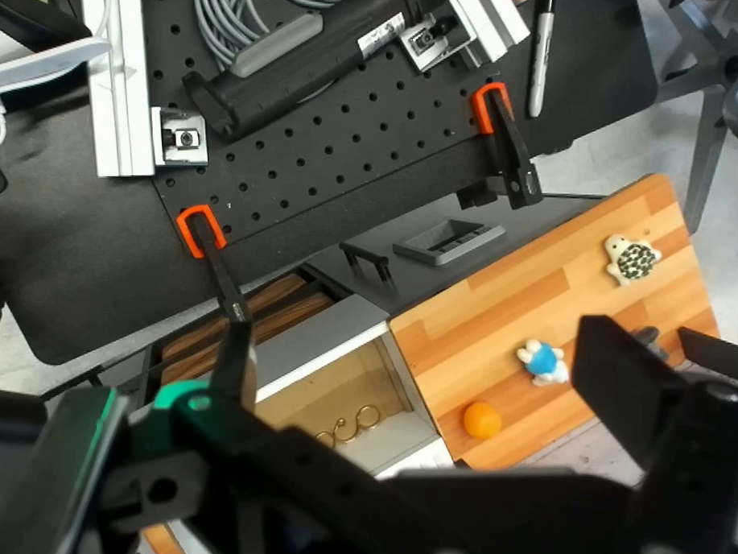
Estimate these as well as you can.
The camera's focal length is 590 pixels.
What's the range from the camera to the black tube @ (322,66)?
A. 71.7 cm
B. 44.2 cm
B
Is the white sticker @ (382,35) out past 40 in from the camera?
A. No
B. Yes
A
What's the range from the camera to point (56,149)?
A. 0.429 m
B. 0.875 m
A
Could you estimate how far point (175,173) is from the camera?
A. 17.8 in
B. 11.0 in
A
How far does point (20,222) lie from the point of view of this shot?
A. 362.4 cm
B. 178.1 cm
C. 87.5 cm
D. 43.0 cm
D
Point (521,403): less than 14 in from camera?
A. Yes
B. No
B
